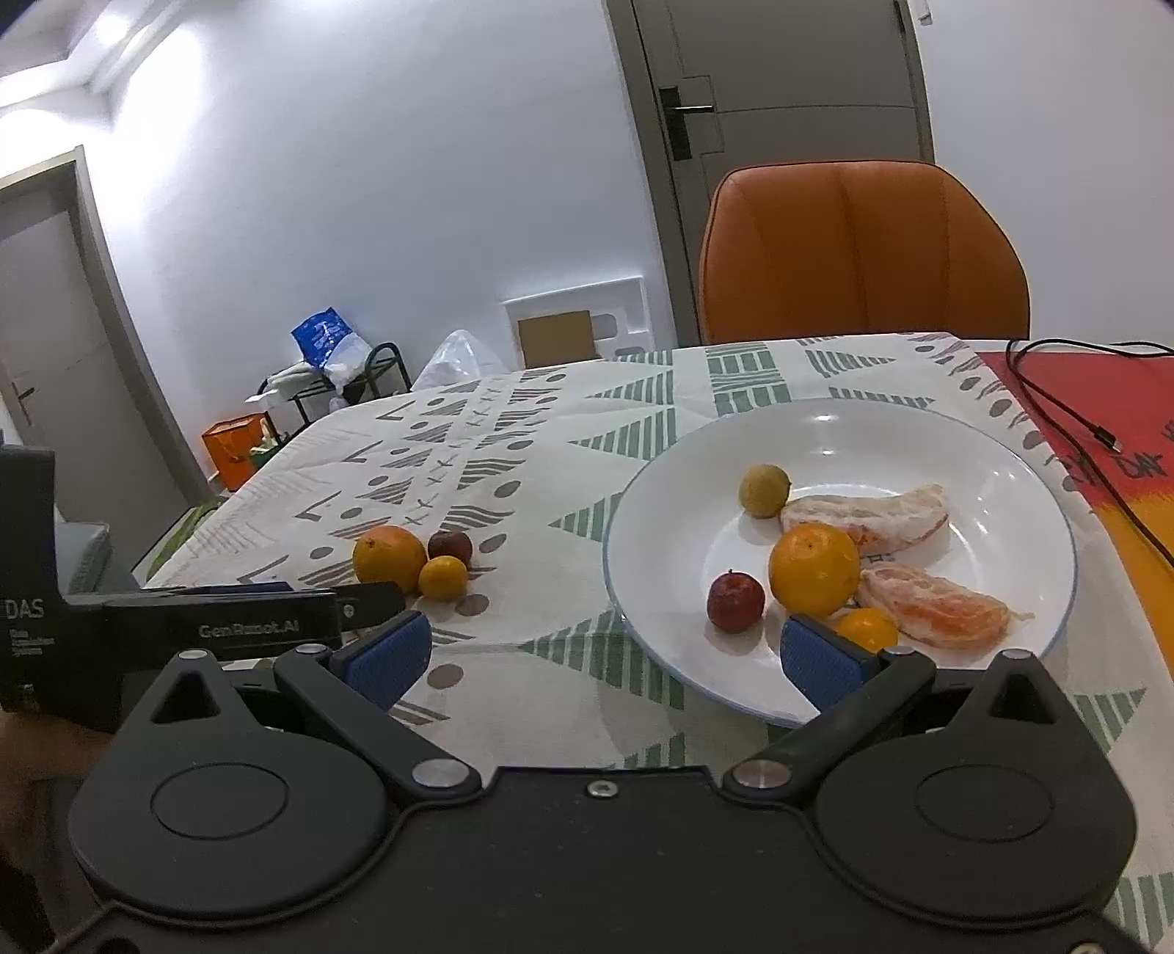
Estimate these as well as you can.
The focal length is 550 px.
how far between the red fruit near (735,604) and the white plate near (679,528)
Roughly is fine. My estimate is 6 cm.
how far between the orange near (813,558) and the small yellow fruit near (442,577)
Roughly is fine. My estimate is 18 cm.
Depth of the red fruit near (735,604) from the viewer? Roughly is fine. It's 21 cm away.
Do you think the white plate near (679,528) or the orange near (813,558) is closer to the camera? The orange is in front.
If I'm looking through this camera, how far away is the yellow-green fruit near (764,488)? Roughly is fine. 26 cm from the camera.
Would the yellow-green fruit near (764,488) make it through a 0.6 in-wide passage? Nope.
